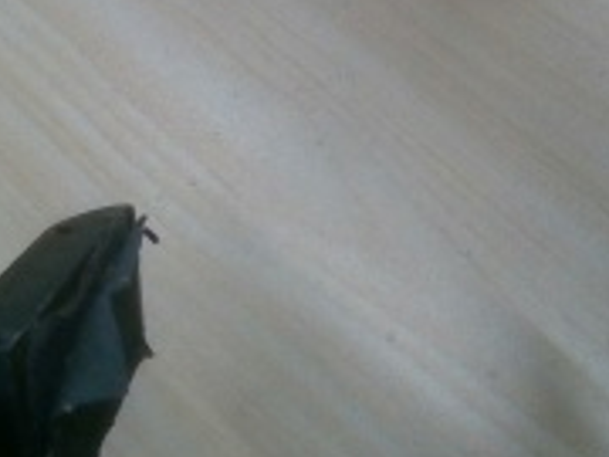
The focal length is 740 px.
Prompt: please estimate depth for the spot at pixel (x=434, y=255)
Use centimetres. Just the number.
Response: 13.2

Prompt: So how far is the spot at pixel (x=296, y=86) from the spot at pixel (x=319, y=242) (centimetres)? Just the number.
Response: 3.4

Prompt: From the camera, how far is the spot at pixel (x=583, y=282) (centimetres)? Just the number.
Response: 12.9

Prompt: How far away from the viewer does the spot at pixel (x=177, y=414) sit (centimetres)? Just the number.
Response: 12.3

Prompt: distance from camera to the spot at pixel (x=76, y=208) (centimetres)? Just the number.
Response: 13.8

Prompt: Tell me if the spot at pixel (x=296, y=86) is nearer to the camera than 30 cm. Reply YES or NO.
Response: YES.

